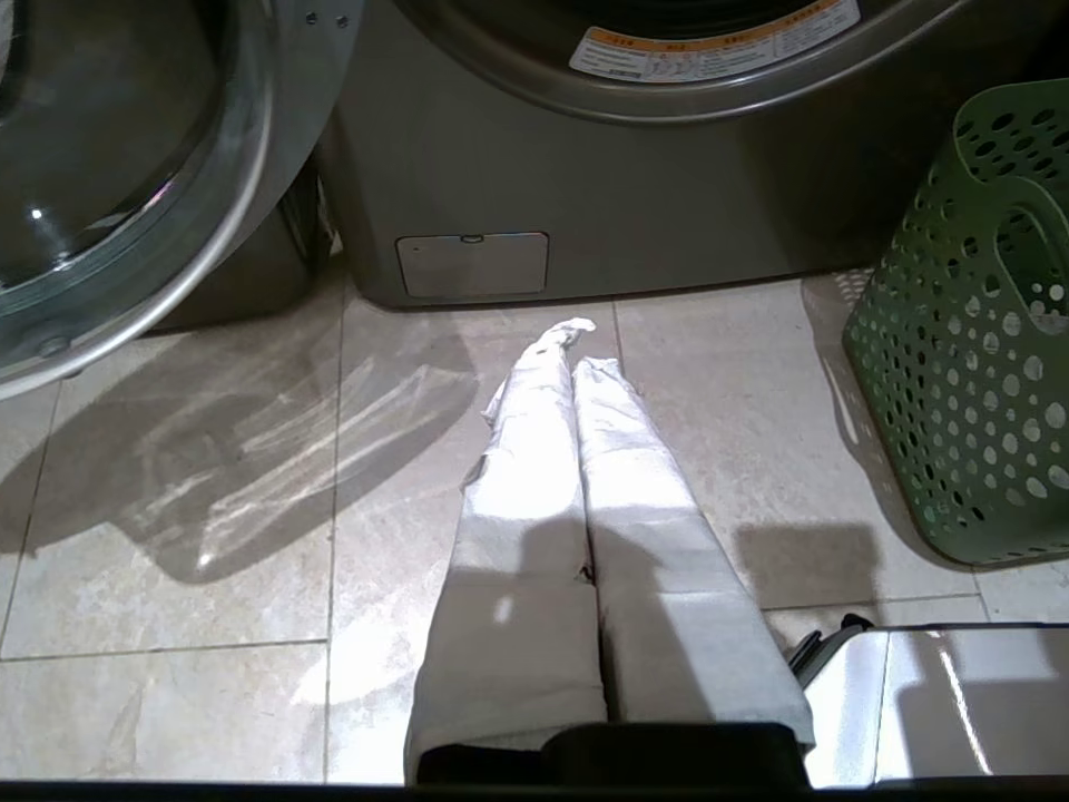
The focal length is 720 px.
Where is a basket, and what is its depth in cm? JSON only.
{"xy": [1048, 367], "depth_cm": 52.9}
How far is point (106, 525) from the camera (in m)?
0.784
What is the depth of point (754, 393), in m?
0.850
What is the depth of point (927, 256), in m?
0.670
